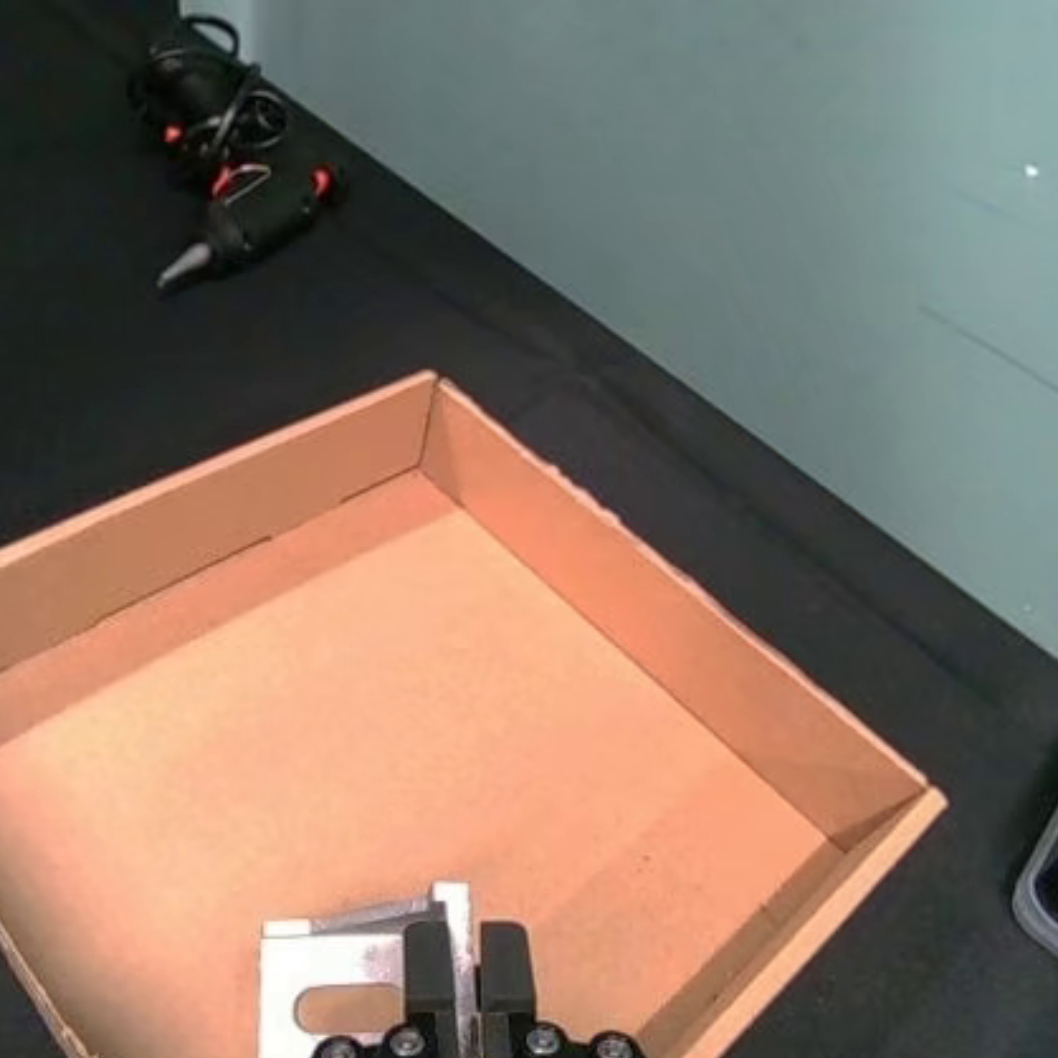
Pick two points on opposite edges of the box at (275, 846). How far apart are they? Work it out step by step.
True size ≈ 21.1 cm
Edges: (11, 962), (755, 638)
Size in pixels = √((755 - 11)² + (962 - 638)²) = 811 px
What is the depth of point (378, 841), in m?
0.263
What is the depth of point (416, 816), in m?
0.270
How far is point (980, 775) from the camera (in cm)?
31.0
